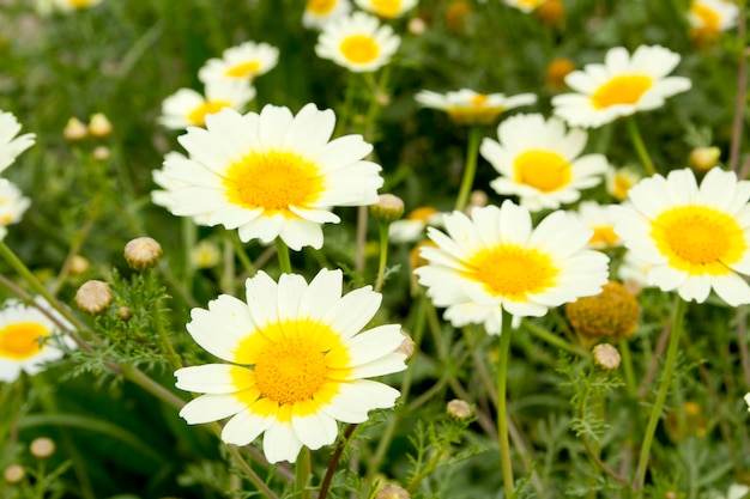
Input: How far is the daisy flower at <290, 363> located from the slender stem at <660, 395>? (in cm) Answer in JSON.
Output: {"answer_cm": 9.2}
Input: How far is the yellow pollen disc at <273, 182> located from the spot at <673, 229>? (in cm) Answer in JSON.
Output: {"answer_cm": 10.3}
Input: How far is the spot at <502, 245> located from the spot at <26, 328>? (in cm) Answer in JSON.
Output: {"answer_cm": 17.7}
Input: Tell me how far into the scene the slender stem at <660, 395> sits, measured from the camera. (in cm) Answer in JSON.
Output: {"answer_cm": 32.6}
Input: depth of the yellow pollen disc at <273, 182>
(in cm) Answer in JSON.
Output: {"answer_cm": 33.1}
